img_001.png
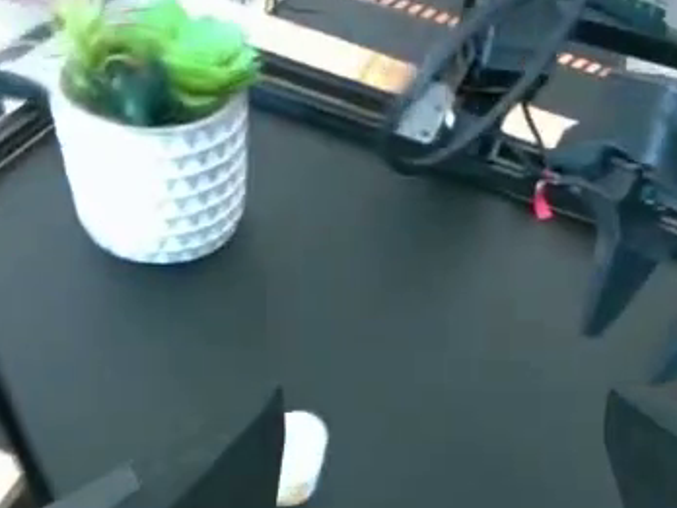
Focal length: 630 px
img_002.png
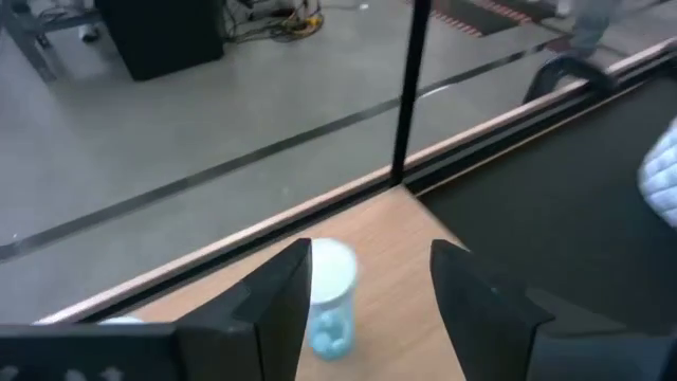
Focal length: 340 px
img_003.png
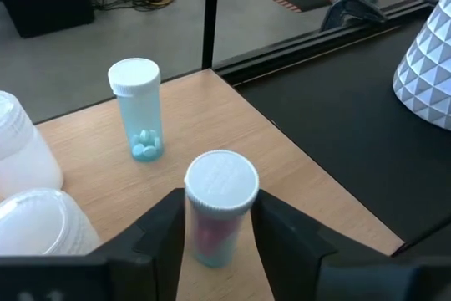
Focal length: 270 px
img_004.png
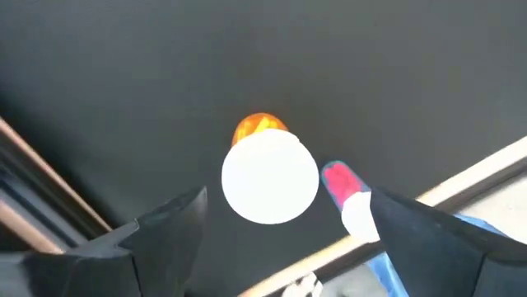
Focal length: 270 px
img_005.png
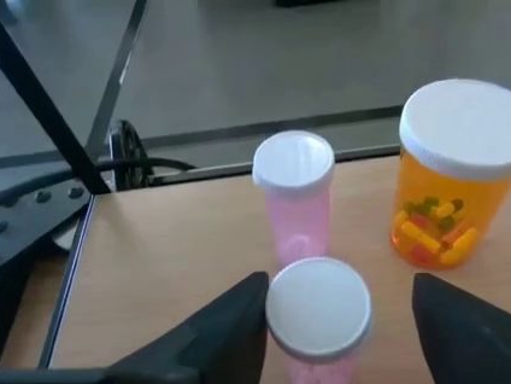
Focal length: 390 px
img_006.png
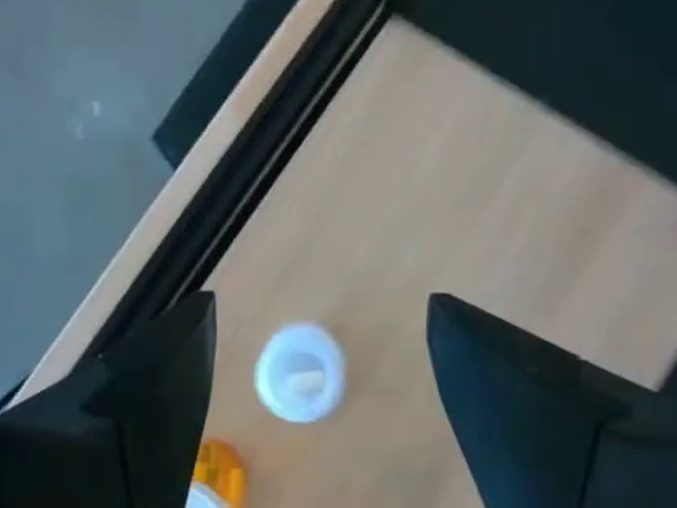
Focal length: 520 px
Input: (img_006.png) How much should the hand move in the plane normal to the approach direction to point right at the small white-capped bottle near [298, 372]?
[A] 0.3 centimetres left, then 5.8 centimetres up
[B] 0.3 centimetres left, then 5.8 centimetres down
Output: B
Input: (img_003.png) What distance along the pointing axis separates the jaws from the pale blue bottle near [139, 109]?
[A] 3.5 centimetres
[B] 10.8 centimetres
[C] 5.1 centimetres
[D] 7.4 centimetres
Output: C
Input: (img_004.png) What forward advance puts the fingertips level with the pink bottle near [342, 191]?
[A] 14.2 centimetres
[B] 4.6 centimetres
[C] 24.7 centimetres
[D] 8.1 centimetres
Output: B
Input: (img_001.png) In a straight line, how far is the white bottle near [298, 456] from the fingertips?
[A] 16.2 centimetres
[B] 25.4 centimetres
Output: B
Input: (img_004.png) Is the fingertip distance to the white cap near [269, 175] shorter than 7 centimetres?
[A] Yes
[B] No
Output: A
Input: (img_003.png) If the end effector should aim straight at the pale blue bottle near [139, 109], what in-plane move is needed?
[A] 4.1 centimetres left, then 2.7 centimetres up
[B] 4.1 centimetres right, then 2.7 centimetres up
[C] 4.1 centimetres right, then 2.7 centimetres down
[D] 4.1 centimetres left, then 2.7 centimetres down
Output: A
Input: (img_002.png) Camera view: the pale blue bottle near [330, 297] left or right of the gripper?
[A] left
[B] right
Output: A
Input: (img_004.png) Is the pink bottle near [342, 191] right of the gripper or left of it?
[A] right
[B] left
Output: A
